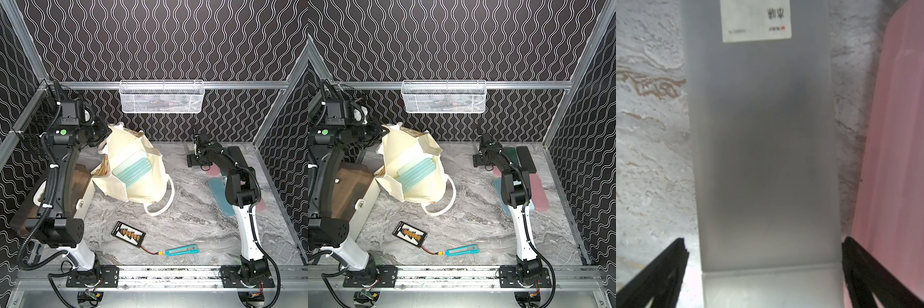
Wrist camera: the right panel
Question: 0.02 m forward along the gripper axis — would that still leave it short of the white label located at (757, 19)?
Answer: Yes.

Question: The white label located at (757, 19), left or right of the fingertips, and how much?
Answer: 0.005 m left.

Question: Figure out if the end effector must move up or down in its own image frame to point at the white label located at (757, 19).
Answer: Up.

